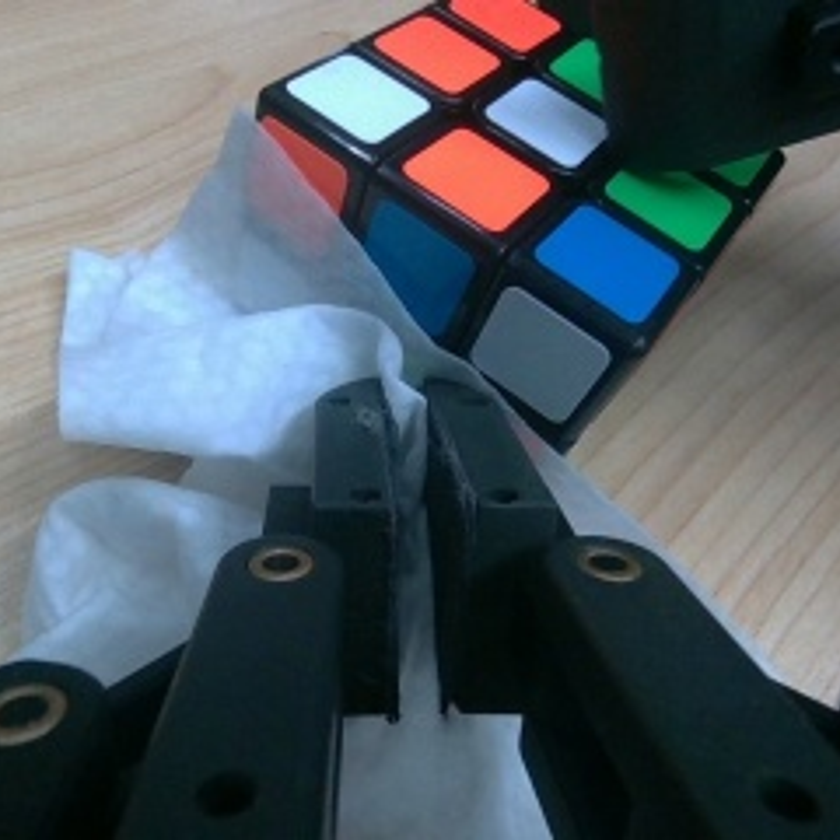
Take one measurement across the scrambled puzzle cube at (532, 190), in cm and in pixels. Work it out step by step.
Real size ~ 5.6 cm
Endpoints: (355, 46), (678, 309)
Apparent size = sqrt((678 - 355)**2 + (309 - 46)**2) = 417 px
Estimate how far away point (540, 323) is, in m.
0.097
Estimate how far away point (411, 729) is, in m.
0.084
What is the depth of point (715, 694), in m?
0.053
